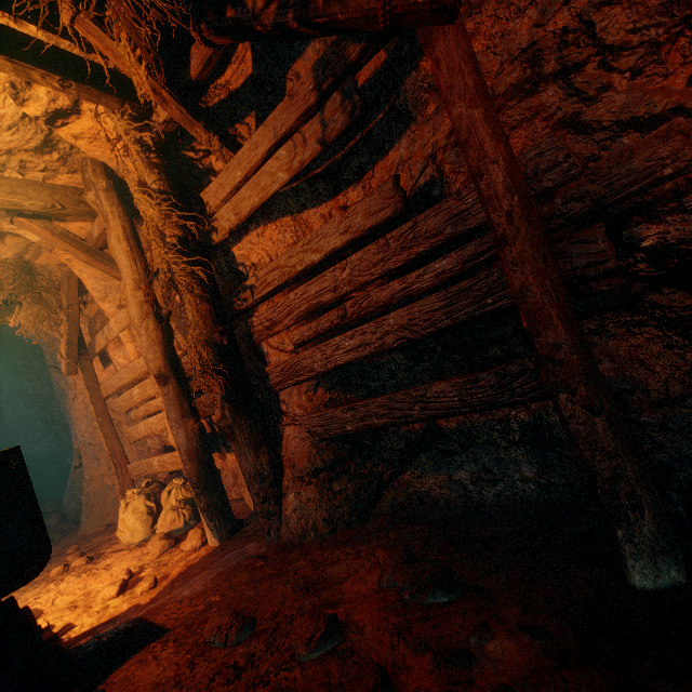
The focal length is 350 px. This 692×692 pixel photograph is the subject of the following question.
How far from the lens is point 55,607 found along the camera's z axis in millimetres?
3695

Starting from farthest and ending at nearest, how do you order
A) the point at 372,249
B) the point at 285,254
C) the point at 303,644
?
1. the point at 285,254
2. the point at 372,249
3. the point at 303,644

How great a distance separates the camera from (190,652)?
200cm

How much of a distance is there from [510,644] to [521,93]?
277cm

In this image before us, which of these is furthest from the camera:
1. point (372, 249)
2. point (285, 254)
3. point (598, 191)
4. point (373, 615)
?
point (285, 254)

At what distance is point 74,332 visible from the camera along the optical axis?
17.0 ft

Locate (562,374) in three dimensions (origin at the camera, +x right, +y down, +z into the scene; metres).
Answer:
(1.01, 0.13, 1.61)

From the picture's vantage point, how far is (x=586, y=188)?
1.66m

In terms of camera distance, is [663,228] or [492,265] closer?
[663,228]

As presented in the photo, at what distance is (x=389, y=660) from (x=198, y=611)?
151cm

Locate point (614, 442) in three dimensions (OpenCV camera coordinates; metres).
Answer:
(1.19, 0.43, 1.54)

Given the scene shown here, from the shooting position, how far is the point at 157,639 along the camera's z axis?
7.13 feet

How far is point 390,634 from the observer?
1797mm

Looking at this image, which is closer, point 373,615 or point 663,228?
point 663,228

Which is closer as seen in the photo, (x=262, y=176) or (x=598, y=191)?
(x=598, y=191)

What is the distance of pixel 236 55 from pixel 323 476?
389 centimetres

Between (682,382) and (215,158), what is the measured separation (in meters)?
4.00

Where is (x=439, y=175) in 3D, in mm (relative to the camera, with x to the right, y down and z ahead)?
(594, -1082, 2199)

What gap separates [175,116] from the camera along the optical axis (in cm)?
283

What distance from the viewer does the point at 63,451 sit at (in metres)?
9.85

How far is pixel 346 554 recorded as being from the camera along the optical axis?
8.15 feet

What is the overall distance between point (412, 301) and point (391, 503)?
1.71 m

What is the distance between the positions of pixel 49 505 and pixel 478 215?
34.3 feet
